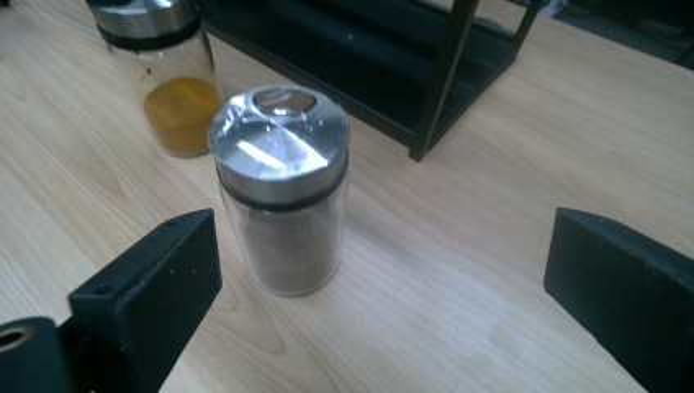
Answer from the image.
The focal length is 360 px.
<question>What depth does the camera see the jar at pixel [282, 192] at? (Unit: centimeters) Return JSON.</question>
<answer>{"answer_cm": 13.6}</answer>
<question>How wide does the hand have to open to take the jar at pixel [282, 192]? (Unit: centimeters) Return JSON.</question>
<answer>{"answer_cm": 5.3}</answer>
